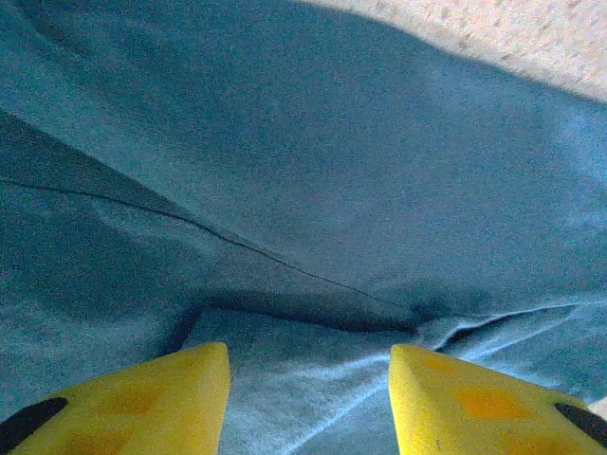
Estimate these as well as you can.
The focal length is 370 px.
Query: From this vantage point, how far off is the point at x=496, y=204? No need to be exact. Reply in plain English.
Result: The point at x=496, y=204 lies at roughly 17 centimetres from the camera.
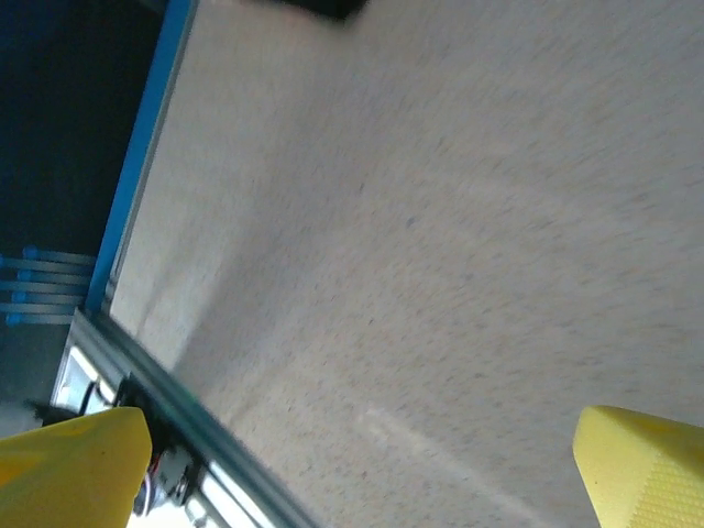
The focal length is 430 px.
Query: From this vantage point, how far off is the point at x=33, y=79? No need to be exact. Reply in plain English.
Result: The point at x=33, y=79 lies at roughly 59 centimetres from the camera.
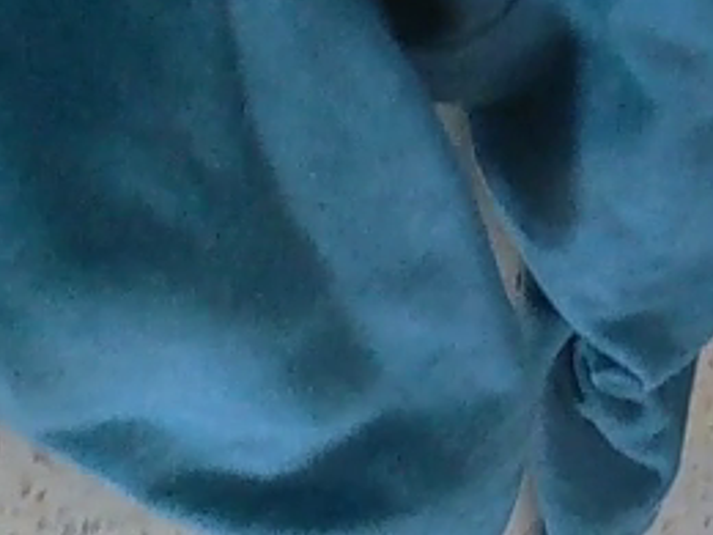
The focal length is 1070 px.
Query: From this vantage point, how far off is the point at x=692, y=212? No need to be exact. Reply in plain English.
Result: The point at x=692, y=212 lies at roughly 19 centimetres from the camera.
